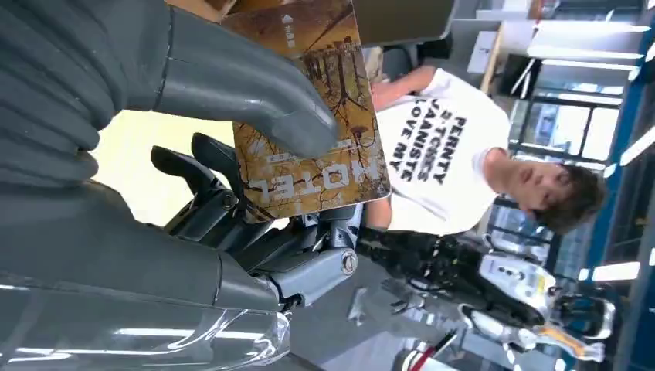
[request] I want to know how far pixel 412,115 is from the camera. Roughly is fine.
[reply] 1.0 meters.
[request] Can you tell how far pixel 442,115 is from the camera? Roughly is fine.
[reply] 1.0 meters.
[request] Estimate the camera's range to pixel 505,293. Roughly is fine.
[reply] 1.8 meters.
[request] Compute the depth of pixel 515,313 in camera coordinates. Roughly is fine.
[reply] 1.8 meters.
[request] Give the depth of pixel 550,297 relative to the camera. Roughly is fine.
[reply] 1.8 meters.
